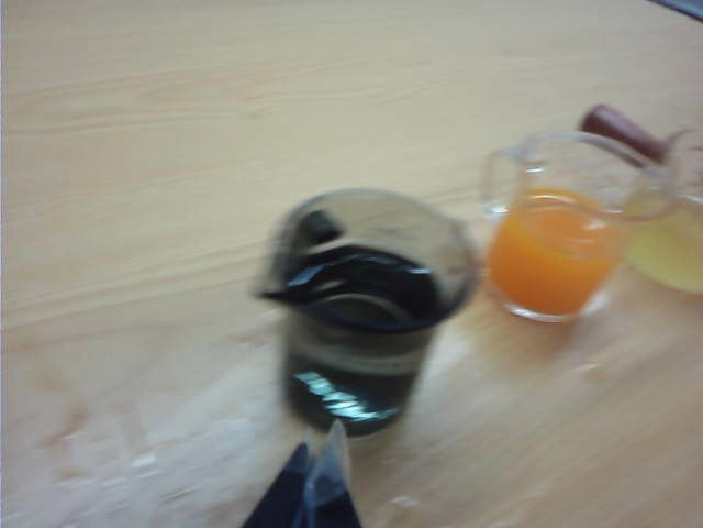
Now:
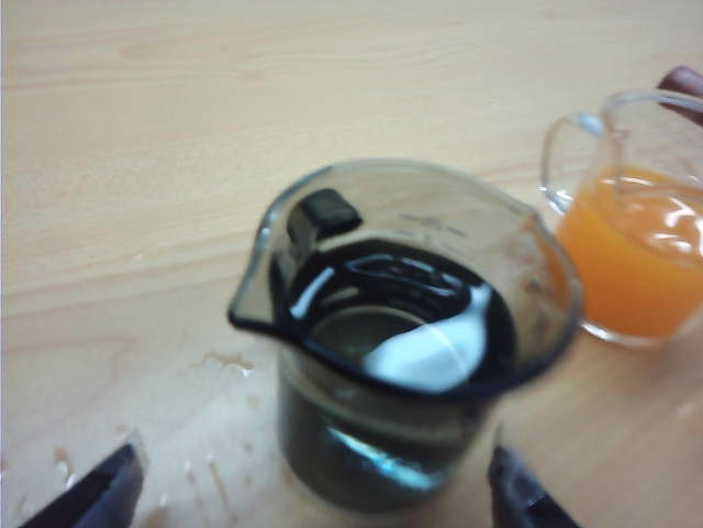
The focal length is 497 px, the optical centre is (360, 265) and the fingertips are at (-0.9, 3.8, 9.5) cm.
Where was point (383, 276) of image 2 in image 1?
[358, 271]
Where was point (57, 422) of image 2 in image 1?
[118, 384]
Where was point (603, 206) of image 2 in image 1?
[522, 217]
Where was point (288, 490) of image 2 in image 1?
[286, 424]
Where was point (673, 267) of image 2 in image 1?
[570, 260]
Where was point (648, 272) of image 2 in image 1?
[553, 264]
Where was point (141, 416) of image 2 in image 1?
[179, 378]
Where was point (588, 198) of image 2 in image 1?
[511, 211]
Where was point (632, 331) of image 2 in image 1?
[544, 310]
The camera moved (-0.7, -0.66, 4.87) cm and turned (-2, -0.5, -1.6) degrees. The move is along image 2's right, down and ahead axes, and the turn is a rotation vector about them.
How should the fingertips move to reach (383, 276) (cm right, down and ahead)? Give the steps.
Same point in image 1: (358, 271)
Lens distortion: small
Without the rotation = (358, 271) rotated by (2, 0.5, 1.6) degrees = (362, 254)
Shift in y = 254 - 276 = -22 px
Pixels from centre = 254 - 265 = -11 px
Depth = (focal length * move down - pixels from centre * move ahead) / shift = (497 * (-0.66) - (-11) * 4.87) / (-22) = (-328.02 - (-53.57)) / (-22) = -274.45 / (-22) = 12.5 cm
Right of the camera = (x - centre x) * depth / focal length = (383 - 360) * 12.5 / 497 = 0.6 cm
Down from the camera = (y - centre y) * depth / focal length = (276 - 265) * 12.5 / 497 = 0.3 cm
Offset = (right, down, depth) - fingertips = (0.6, 0.3, 12.5) - (-0.9, 3.8, 9.5) = (1.5, -3.5, 3.0) cm
Is that point where the fingertips would close? no
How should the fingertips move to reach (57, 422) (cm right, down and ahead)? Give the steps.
Same point in image 1: (118, 384)
Lens distortion: small
Without the rotation = (118, 384) rotated by (2, 0.5, 1.6) degrees = (122, 359)
Shift in x = 122 - 57 = 65 px
Pixels from centre = 122 - 360 = -238 px
Depth = (focal length * move right - pixels from centre * move ahead) / shift = (497 * (-0.7) - (-238) * 4.87) / 65 = (-347.9 - (-1159.06)) / 65 = 811.16 / 65 = 12.5 cm
Right of the camera = (x - centre x) * depth / focal length = (57 - 360) * 12.5 / 497 = -7.6 cm
Down from the camera = (y - centre y) * depth / focal length = (422 - 265) * 12.5 / 497 = 3.9 cm
Offset = (right, down, depth) - fingertips = (-7.6, 3.9, 12.5) - (-0.9, 3.8, 9.5) = (-6.7, 0.1, 3.0) cm
Is that point where the fingertips would close? no
